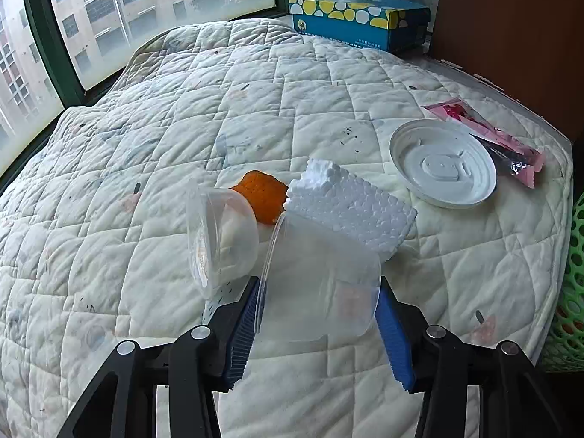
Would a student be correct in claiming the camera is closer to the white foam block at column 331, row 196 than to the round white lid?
Yes
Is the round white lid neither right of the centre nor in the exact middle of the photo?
No
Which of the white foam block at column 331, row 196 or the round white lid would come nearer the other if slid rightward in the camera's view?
The white foam block
